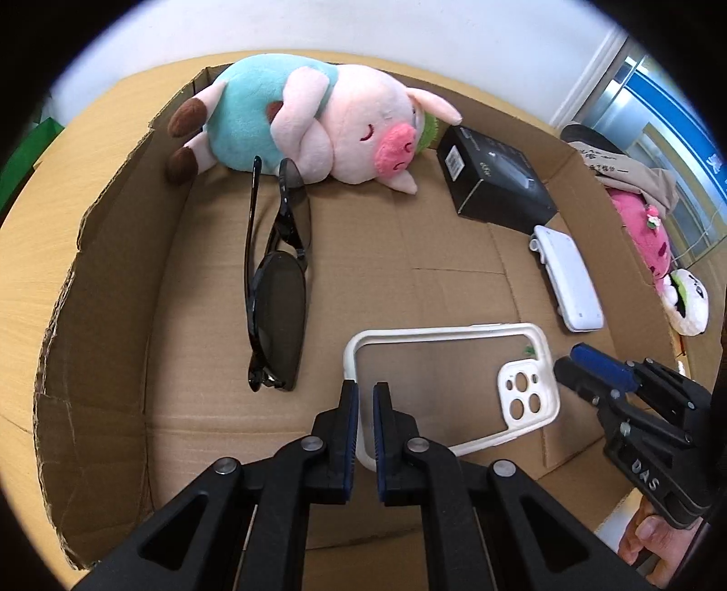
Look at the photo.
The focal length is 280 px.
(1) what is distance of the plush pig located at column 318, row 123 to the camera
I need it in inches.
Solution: Around 5.7 in.
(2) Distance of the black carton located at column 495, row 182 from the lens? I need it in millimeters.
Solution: I'd estimate 193 mm.
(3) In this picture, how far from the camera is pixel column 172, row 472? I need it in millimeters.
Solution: The camera is 105 mm from pixel column 172, row 472.
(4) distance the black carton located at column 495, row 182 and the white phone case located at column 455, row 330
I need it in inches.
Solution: Close to 5.1 in.
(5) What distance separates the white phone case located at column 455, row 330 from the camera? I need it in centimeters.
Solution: About 17.3 cm.
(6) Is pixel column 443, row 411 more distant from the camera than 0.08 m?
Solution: Yes
